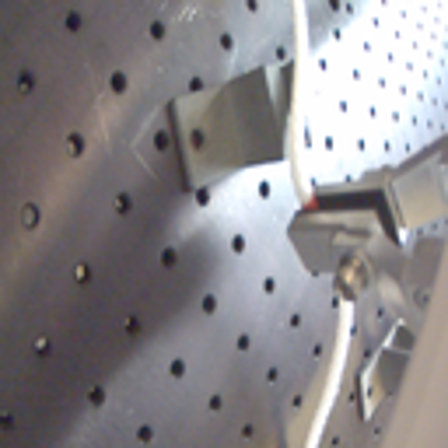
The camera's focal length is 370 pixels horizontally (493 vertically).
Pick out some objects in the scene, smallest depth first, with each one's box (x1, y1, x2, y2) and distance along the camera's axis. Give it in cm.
white cable: [287, 0, 315, 206]; 13.4 cm
metal bracket: [168, 66, 290, 189]; 15.2 cm
metal bracket: [357, 318, 413, 420]; 23.2 cm

